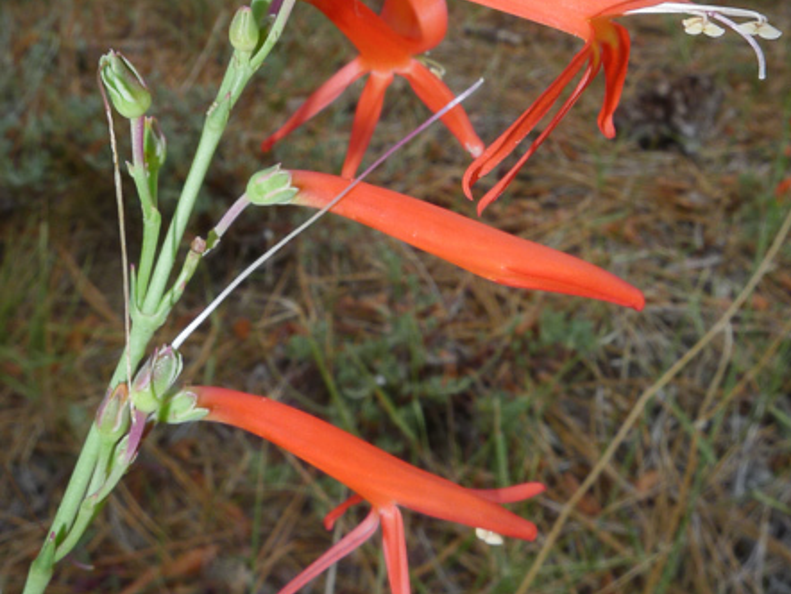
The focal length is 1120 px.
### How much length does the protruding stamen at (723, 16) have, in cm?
1.5 cm

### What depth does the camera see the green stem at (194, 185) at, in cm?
9.4 cm

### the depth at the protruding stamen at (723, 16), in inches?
4.0 in

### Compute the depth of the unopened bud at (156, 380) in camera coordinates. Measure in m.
0.094 m

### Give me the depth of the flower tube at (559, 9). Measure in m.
0.096 m

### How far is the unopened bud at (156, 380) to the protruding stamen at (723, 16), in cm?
5.9 cm

